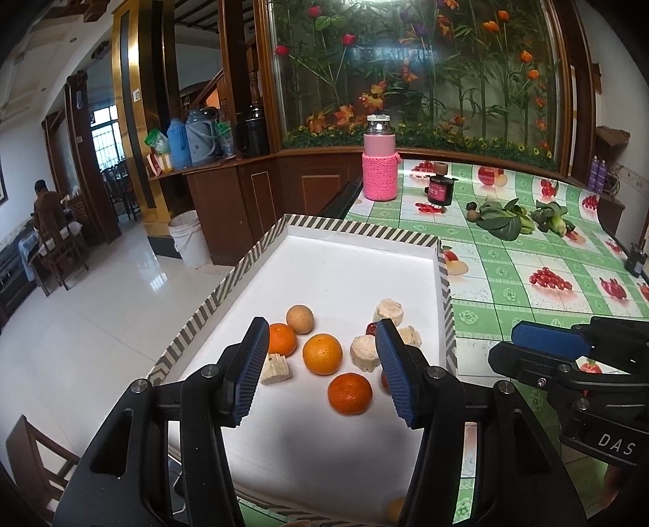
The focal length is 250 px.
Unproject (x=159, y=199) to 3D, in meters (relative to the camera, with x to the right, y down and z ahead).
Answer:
(-1.286, -0.522, 1.632)

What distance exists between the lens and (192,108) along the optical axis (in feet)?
4.799

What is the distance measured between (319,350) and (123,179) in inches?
166.21

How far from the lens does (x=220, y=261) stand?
1.708 meters

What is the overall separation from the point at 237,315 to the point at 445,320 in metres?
0.209

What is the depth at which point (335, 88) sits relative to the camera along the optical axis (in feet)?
3.650

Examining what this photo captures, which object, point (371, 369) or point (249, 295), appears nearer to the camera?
point (371, 369)

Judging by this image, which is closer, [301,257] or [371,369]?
[371,369]

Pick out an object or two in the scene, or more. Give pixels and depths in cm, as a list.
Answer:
- white tray [365,229]: 33.7 cm
- dark jar [440,189]: 47.1 cm
- tan round fruit [300,319]: 22.0 cm
- pink knit-covered bottle [380,162]: 46.8 cm

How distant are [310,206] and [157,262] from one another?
1481mm

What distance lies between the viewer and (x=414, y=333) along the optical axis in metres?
0.194

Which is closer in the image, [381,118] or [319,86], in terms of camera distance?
[381,118]

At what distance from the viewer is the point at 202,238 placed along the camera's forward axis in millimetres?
1670

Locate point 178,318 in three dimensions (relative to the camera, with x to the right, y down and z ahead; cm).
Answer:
(-85.5, 31.7, 130.1)

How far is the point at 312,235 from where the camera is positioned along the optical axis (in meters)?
0.363

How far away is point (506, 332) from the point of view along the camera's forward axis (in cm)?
21.0

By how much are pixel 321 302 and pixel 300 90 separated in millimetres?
1374

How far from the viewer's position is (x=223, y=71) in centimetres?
106.5
